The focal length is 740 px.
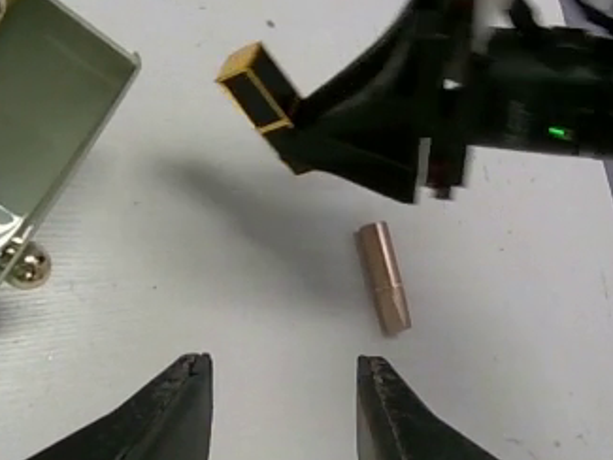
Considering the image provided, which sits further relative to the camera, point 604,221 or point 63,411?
point 604,221

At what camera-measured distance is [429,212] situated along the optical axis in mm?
594

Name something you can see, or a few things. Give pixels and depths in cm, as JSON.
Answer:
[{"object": "lipstick", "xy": [257, 89], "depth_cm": 38.0}, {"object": "mirrored drawer", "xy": [2, 187], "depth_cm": 32.4}]

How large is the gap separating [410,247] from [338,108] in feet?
0.73

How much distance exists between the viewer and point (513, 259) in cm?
63.9

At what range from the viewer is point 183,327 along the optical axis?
445 millimetres

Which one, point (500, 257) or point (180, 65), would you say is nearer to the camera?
point (180, 65)

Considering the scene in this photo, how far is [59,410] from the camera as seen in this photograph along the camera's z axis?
0.39 meters

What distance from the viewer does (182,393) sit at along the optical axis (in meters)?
0.12

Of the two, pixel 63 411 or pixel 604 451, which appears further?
pixel 604 451

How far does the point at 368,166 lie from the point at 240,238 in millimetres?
132

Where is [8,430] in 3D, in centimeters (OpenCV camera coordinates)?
(-15.3, 10.3, 37.2)

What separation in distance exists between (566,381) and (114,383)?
40.4cm

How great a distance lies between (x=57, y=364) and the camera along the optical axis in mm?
397

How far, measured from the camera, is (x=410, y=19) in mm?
357

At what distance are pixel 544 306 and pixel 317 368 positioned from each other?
0.829 feet

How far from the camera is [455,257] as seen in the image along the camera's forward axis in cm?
59.7

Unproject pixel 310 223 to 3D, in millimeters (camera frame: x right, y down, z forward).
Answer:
(3, -4, 523)
